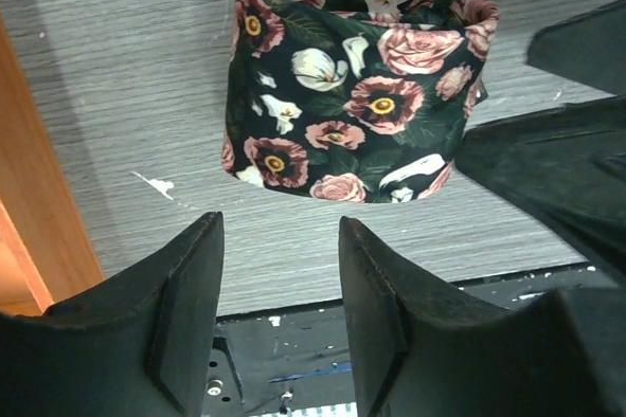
<question>From the wrist camera view, how far is the fabric at pixel (360, 49) from the fingertips (cm)? Digits only.</question>
<answer>5.9</answer>
